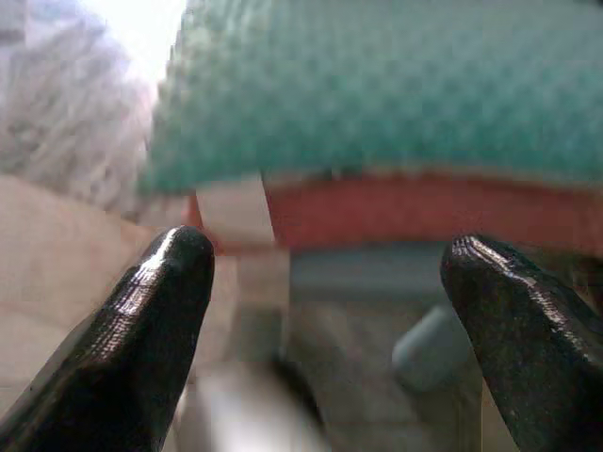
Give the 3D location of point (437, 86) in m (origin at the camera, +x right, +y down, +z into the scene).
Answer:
(0.091, -0.096, 0.265)

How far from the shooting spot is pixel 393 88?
26.2 cm

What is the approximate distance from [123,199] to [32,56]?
595mm

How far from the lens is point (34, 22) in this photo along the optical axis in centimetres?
112.3

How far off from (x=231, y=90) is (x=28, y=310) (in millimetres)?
587

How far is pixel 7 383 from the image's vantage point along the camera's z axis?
1.810 feet

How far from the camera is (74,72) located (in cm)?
100.3

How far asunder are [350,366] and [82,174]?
2.184 ft

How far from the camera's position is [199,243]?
0.298ft

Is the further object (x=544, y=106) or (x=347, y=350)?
(x=347, y=350)

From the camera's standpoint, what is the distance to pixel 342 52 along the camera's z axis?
27.2 cm

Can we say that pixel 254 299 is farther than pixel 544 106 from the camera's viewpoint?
Yes

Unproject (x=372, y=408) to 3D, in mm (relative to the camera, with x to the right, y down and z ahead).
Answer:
(100, 283, 583)

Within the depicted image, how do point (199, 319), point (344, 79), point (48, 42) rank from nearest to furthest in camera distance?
point (199, 319)
point (344, 79)
point (48, 42)

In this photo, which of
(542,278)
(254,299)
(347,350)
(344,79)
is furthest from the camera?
(347,350)

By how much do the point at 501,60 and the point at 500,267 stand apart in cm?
25.5

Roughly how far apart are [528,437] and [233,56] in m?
0.276

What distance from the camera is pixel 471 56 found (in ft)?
0.906

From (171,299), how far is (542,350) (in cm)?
6.7

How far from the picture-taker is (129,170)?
32.39 inches

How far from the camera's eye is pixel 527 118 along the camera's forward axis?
0.888 ft

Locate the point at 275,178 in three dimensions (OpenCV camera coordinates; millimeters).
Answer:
(-22, -33, 272)

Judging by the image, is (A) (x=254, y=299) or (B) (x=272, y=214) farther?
(A) (x=254, y=299)
